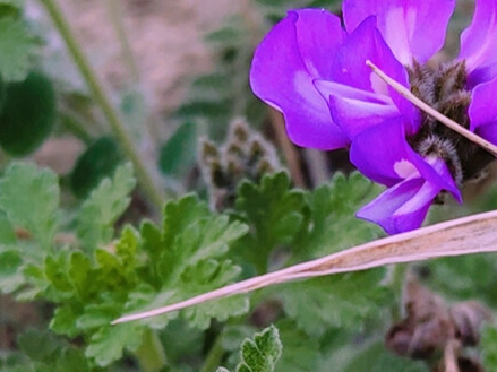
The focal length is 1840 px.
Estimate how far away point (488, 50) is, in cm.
19.4
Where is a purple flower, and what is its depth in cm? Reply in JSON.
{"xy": [455, 87], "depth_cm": 19.5}
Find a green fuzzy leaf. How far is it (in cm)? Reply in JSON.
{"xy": [143, 278], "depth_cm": 21.6}
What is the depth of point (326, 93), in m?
0.19
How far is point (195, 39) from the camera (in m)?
0.31
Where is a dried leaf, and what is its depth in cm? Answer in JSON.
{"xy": [488, 231], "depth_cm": 19.1}
